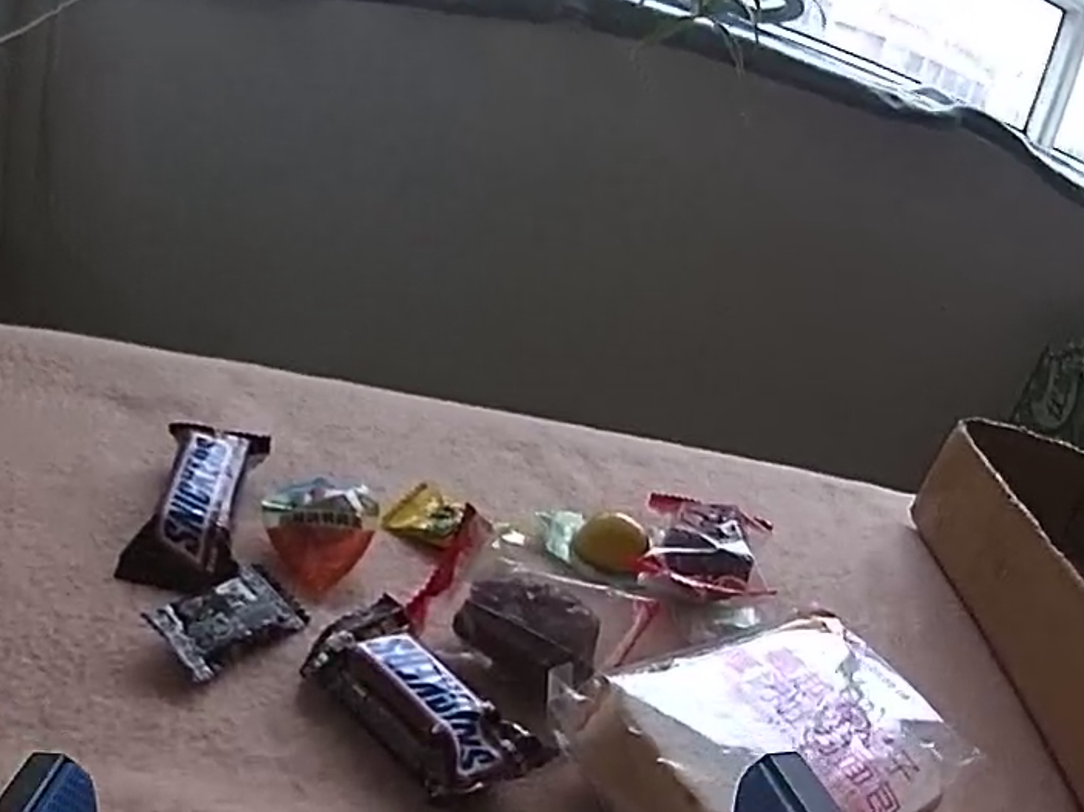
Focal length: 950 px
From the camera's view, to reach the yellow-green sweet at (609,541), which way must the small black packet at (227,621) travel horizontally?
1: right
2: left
1: right
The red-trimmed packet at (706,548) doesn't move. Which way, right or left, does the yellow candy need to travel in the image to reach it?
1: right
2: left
1: right
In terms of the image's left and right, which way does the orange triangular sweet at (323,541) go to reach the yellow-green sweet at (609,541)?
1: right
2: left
1: right
